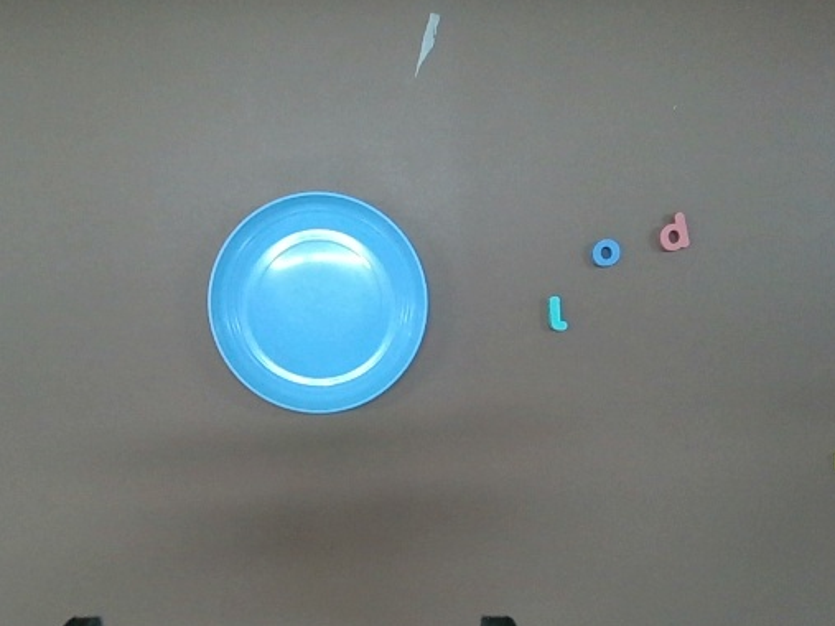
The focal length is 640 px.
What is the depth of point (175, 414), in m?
0.615
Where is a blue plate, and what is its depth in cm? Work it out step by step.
Pixel: (317, 287)
Edges: (208, 303), (427, 303)
Size in pixels = 427 − 208 = 219 px
True size ≈ 19.7 cm
Depth = focal length × true size / size in pixels = 640 × 19.7 / 219 = 57.6 cm
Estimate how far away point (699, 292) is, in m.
0.591
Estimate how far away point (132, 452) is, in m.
0.621
